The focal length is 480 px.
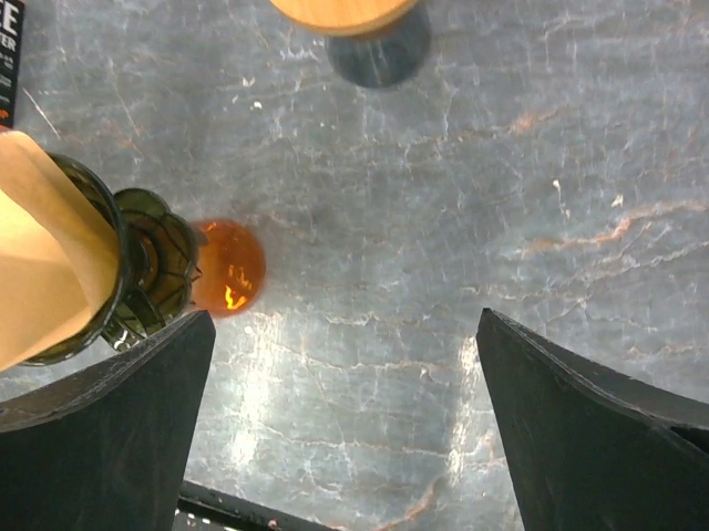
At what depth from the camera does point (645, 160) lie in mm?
372

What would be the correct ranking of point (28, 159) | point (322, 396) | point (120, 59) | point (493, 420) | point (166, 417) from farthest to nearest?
point (120, 59)
point (322, 396)
point (493, 420)
point (28, 159)
point (166, 417)

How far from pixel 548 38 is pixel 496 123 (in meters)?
0.080

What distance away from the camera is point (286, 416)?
420 millimetres

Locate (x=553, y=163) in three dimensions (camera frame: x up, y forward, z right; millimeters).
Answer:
(83, 385, 160)

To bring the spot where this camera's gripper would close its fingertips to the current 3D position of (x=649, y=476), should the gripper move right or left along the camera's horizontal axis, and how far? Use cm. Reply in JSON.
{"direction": "right", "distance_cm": 4.4}

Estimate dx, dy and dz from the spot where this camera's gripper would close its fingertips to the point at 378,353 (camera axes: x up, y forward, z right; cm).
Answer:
(-5.7, 25.7, 2.4)

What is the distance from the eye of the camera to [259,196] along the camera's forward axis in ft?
1.412

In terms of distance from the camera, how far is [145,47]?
456 mm

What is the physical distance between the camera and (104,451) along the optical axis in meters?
0.084

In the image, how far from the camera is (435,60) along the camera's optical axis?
1.327 ft

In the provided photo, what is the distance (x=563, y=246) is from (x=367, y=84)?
213 millimetres

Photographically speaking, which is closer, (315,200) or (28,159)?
(28,159)

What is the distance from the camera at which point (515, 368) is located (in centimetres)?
11.7

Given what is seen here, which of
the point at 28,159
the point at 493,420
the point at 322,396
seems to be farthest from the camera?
the point at 322,396

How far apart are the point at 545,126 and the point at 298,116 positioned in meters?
0.209

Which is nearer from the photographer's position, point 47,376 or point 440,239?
point 440,239

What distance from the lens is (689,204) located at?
366 mm

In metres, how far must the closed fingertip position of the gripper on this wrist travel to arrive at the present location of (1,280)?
0.164

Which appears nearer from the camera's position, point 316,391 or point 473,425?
point 473,425

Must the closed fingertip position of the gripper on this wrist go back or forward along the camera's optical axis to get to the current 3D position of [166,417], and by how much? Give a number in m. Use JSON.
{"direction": "back", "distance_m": 0.038}

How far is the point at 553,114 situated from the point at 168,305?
1.067 ft

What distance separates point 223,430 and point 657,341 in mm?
370

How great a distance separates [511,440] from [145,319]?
202 millimetres

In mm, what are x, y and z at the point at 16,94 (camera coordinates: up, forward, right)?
(175, 480, -346)

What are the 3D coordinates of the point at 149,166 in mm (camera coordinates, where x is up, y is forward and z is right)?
(94, 452, -196)

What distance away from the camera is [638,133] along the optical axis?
37.4cm
